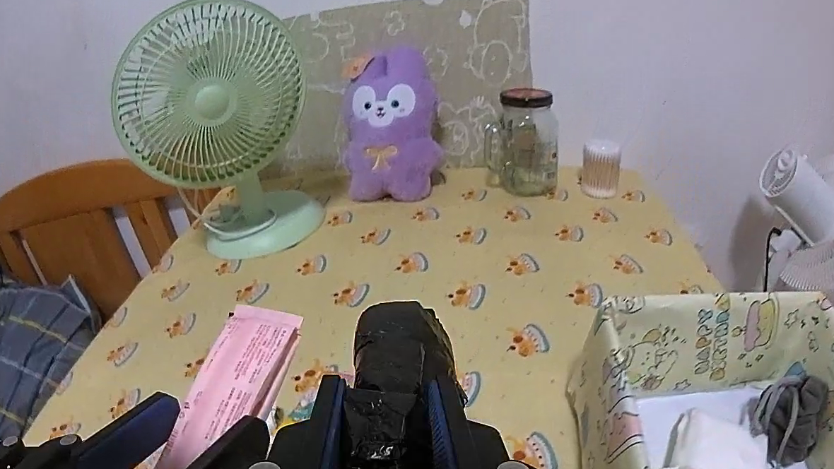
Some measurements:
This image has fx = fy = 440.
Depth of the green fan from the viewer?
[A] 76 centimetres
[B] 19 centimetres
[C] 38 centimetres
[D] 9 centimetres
[C] 38 centimetres
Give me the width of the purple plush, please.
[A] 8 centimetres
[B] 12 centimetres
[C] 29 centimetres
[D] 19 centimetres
[B] 12 centimetres
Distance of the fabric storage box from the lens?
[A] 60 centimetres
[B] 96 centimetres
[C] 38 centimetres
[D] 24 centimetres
[D] 24 centimetres
